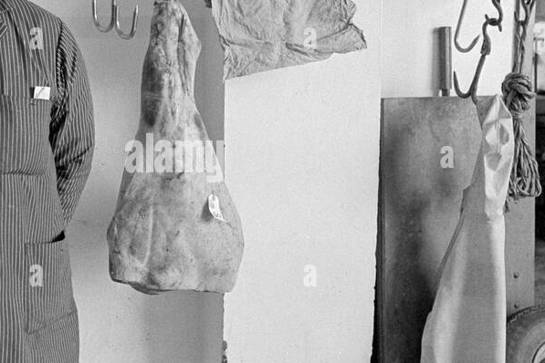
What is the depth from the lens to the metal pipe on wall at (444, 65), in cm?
225.4
